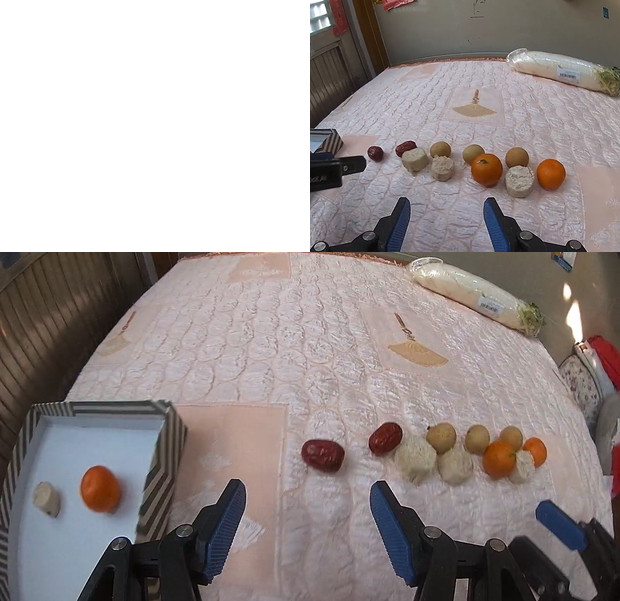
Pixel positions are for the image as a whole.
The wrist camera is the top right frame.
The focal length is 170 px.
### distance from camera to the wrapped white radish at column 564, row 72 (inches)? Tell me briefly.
Depth: 13.9 inches.

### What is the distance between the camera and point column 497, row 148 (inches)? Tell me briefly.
Approximately 8.7 inches.

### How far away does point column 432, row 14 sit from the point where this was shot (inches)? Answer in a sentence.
Its depth is about 25.0 inches.

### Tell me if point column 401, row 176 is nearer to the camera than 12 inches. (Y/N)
Y

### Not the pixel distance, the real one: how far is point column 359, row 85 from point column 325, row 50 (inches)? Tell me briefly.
About 10.1 inches, straight-line.

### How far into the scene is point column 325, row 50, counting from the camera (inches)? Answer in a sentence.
It's 18.3 inches away.

